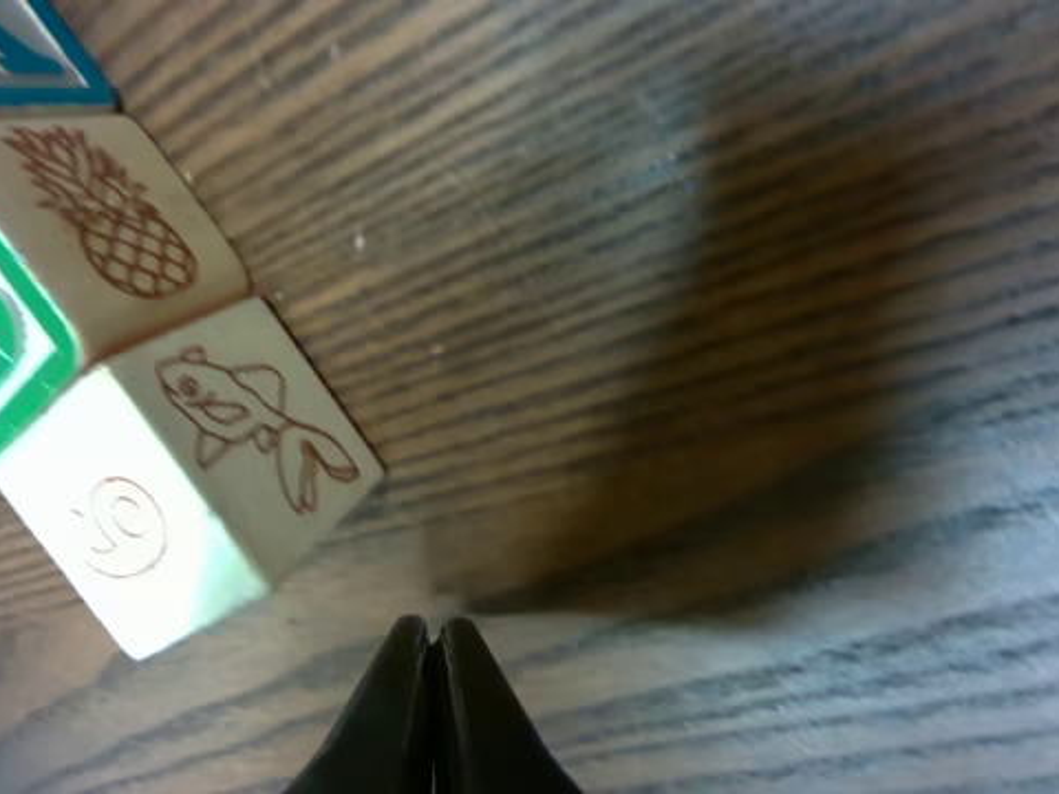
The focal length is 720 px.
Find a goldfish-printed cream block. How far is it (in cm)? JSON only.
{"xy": [184, 473], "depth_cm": 7.6}
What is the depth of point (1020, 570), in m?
0.075
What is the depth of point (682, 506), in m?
0.087
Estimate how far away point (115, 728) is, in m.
0.156
